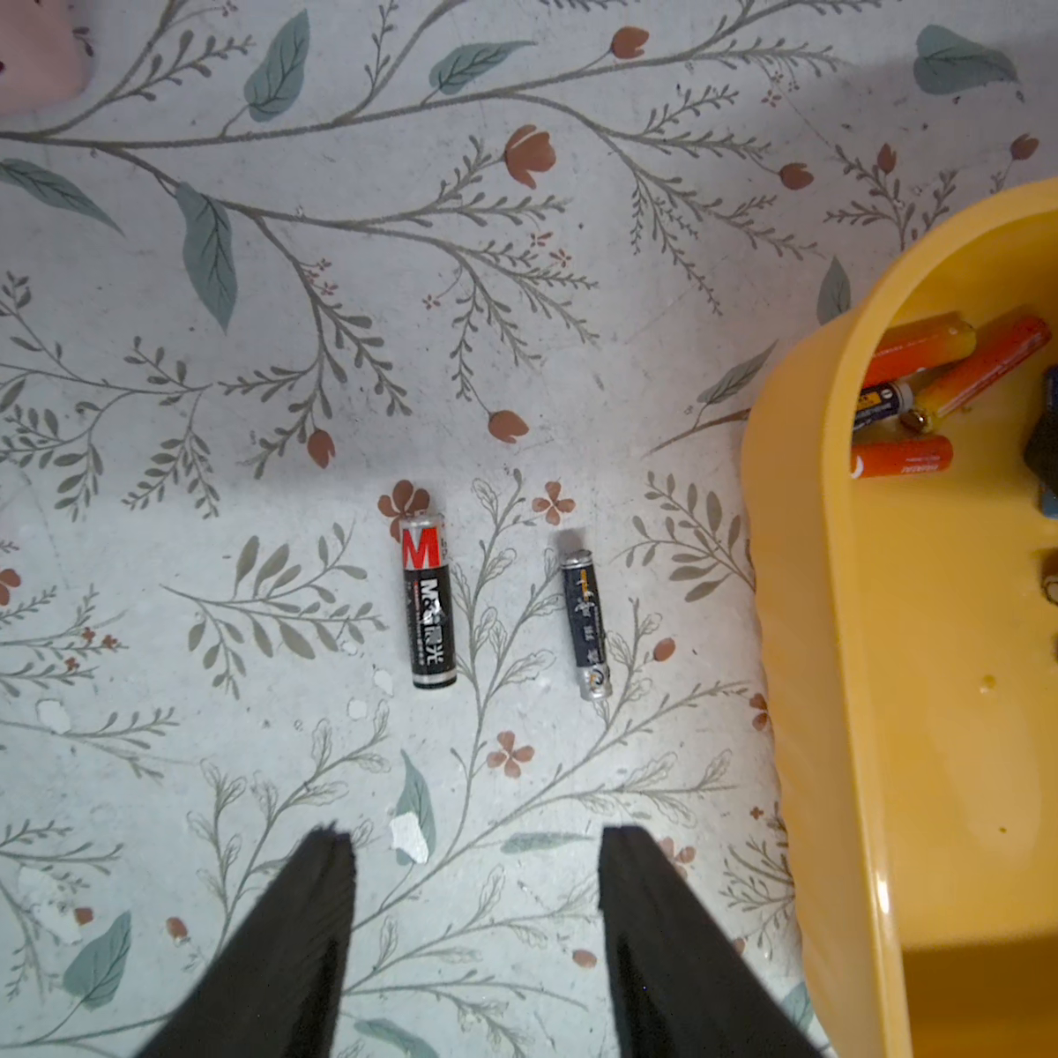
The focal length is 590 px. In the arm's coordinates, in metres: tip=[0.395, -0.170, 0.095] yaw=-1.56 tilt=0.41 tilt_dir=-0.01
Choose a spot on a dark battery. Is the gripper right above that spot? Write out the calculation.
Dark battery: pixel (584, 623)
Spot straight below the gripper: (490, 674)
Offset right in the image ≈ 0.028 m
Offset up in the image ≈ 0.017 m
Image right, in the arm's axes = (cos(yaw), sin(yaw)) = (cos(-1.56), sin(-1.56)) = (0.011, -1.000)
Image up, in the arm's axes = (-sin(yaw), cos(yaw)) = (1.000, 0.011)
Move = offset right * image right + offset up * image up = 0.028 * (0.011, -1.000) + 0.017 * (1.000, 0.011) = (0.017, -0.028) m
Target = tip + move = (0.395, -0.170) + (0.017, -0.028) = (0.412, -0.198) m
Distance to move = sqrt(0.017^2 + (-0.028)^2) = 0.033 m
Lined up (within 0.02 m)? 0.033 >= 0.02, so no
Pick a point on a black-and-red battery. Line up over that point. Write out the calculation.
Black-and-red battery: pixel (428, 605)
Spot straight below the gripper: (490, 674)
Offset right in the image ≈ -0.018 m
Offset up in the image ≈ 0.023 m
Image right, in the arm's axes = (cos(yaw), sin(yaw)) = (cos(-1.56), sin(-1.56)) = (0.011, -1.000)
Image up, in the arm's axes = (-sin(yaw), cos(yaw)) = (1.000, 0.011)
Move = offset right * image right + offset up * image up = -0.018 * (0.011, -1.000) + 0.023 * (1.000, 0.011) = (0.023, 0.018) m
Target = tip + move = (0.395, -0.170) + (0.023, 0.018) = (0.418, -0.152) m
Distance to move = sqrt(0.023^2 + 0.018^2) = 0.029 m
Lined up before moving (within 0.02 m)? 0.029 >= 0.02, so no
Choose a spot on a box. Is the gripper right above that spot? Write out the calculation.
Box: pixel (842, 548)
Spot straight below the gripper: (490, 674)
Offset right in the image ≈ 0.068 m
Offset up in the image ≈ 0.044 m
Image right, in the arm's axes = (cos(yaw), sin(yaw)) = (cos(-1.56), sin(-1.56)) = (0.011, -1.000)
Image up, in the arm's axes = (-sin(yaw), cos(yaw)) = (1.000, 0.011)
Move = offset right * image right + offset up * image up = 0.068 * (0.011, -1.000) + 0.044 * (1.000, 0.011) = (0.045, -0.068) m
Target = tip + move = (0.395, -0.170) + (0.045, -0.068) = (0.440, -0.238) m
Distance to move = sqrt(0.045^2 + (-0.068)^2) = 0.082 m
Lined up (within 0.02 m)? 0.082 >= 0.02, so no
